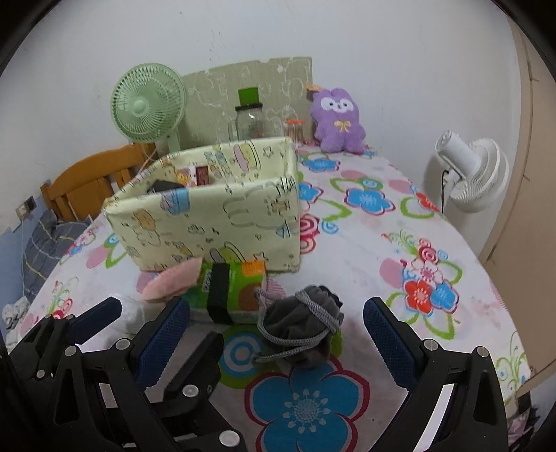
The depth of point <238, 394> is 121 mm.
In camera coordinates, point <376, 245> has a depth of 228 mm.
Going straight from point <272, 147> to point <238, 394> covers 277 mm.
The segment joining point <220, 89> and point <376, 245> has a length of 629 mm.
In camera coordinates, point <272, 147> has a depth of 270 mm.
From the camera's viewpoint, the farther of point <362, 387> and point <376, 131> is point <376, 131>.
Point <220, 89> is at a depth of 530 mm.
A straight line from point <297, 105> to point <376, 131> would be 274 mm long.
